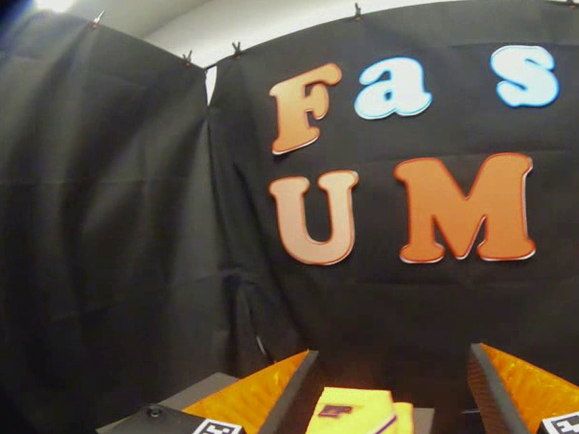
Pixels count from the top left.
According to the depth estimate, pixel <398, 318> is 85 cm from the camera.
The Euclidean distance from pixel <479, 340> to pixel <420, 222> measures 43 cm.
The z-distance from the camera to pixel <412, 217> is 80 cm.
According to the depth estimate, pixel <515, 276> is 64 cm from the camera.
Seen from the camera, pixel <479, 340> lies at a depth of 70 cm.
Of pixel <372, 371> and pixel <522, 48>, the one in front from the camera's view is pixel <522, 48>.
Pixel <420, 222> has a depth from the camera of 79 cm.
